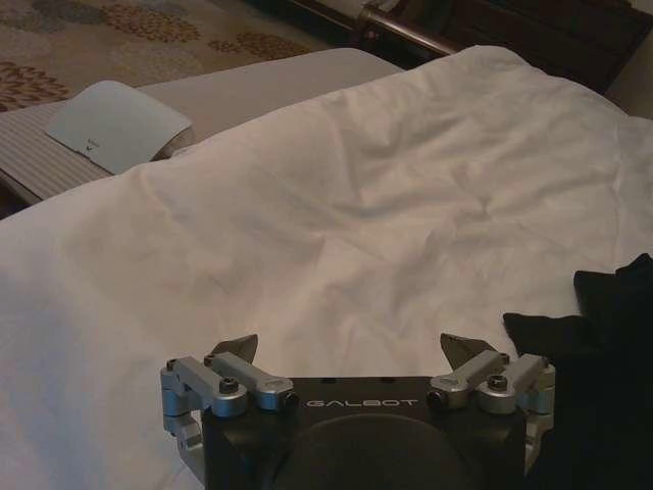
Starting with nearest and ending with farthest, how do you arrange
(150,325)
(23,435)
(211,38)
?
(23,435) < (150,325) < (211,38)

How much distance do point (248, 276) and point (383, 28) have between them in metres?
1.595

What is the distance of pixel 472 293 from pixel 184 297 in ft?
0.858

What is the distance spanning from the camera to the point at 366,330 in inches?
12.57

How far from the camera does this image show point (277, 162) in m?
0.402

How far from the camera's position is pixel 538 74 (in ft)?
4.233

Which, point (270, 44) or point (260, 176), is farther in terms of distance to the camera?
point (270, 44)

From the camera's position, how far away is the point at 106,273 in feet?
0.827

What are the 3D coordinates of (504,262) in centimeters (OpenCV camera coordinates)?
(18.9, 1.3, 43.3)

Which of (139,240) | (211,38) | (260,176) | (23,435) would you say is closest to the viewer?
(23,435)

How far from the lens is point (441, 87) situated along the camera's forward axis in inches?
31.80

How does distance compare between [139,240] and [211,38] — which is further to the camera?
[211,38]

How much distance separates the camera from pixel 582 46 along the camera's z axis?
2.419 m

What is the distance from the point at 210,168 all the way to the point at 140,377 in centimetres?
20.1

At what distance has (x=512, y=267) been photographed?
0.431 meters

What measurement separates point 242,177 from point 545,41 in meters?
2.840

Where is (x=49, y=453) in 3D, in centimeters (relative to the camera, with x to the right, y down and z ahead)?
(-13.3, 9.7, 19.2)

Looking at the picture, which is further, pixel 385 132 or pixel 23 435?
pixel 385 132

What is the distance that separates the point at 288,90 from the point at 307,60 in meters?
0.292

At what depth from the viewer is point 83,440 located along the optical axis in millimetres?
193

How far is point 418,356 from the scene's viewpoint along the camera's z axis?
31.6cm

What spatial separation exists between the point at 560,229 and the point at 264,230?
1.335 feet

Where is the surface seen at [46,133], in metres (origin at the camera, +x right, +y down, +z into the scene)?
(-0.454, -0.189, 0.644)
